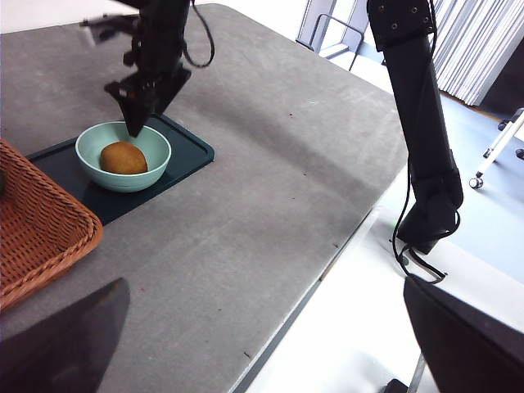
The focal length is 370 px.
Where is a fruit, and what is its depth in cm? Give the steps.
Pixel: (124, 158)
Edge pixels: (101, 157), (144, 157)
Size in the image = 144 − 101 = 43 px
Actual size ≈ 5.7 cm
Depth = focal length × actual size / size in the image = 370 × 5.7 / 43 = 49.0 cm
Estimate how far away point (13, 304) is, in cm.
38.1
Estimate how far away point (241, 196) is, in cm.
58.5
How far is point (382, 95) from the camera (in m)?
1.008
